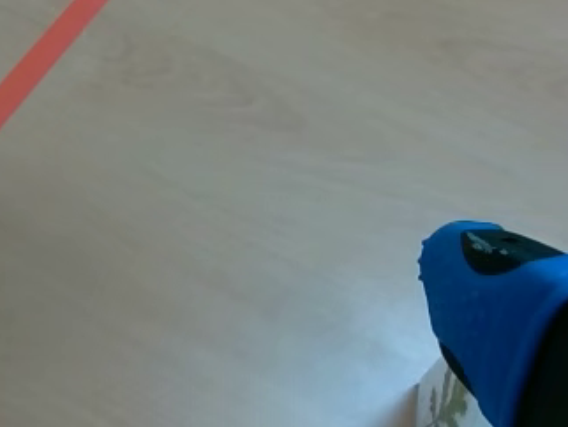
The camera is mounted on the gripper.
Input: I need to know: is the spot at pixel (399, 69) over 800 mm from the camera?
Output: no
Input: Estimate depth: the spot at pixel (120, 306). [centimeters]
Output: 33.4
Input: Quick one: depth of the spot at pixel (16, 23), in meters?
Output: 0.427
